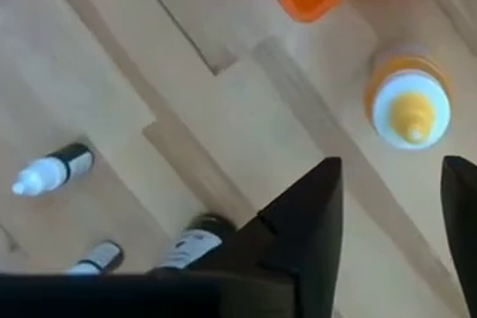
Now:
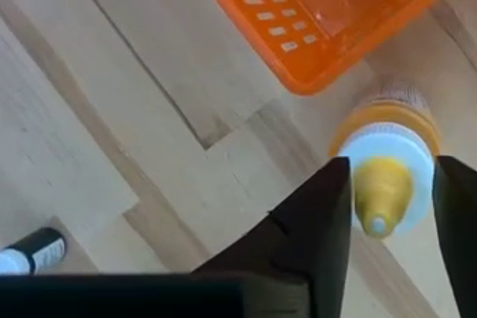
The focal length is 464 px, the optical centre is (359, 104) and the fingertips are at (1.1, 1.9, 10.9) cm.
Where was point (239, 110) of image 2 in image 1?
[244, 41]
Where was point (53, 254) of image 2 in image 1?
[84, 164]
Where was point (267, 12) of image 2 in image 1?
out of view
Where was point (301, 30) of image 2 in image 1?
out of view
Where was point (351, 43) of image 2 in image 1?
out of view
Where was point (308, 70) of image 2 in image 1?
[307, 3]
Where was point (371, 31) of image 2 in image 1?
out of view
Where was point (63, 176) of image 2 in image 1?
[89, 98]
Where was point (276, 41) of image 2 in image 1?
out of view
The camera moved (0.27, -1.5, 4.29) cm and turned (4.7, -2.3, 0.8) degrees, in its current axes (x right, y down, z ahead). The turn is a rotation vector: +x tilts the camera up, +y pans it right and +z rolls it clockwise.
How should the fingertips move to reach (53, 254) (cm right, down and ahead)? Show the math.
Same point in image 1: (84, 164)
Lens distortion: small
With the camera's turn undone = (84, 164) rotated by (-4.7, 2.3, -0.8) degrees = (106, 205)
Parallax in x = 106 − 53 = 53 px
Pixels from centre = 106 − 359 = -253 px
Depth = (focal length × move right − pixels from centre × move ahead) / parallax = (464 × 0.27 − (-253) × 4.29) / 53 = (125.28 − (-1085.37)) / 53 = 1210.65 / 53 = 22.8 cm
Right of the camera ≈ -15.3 cm
Down from the camera ≈ 7.5 cm
Offset = (right, down, depth) − fingertips = (-15.3, 7.5, 22.8) − (1.1, 1.9, 10.9) = (-16.4, 5.6, 11.9) cm
If I closed now, would that point be between the fingertips? no
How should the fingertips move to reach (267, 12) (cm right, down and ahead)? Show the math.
Same point in image 1: out of view, so can't triangulate
Depth by eye ≈ 17.3 cm
Right of the camera = (x − centre x) × depth / focal length = (267 − 359) × 17.3 / 464 = -3.4 cm
Down from the camera = (y − centre y) × depth / focal length = (12 − 104) × 17.3 / 464 = -3.4 cm
Offset = (right, down, depth) − fingertips = (-3.4, -3.4, 17.3) − (1.1, 1.9, 10.9) = (-4.5, -5.3, 6.4) cm
If I closed now, would that point be between the fingertips? no
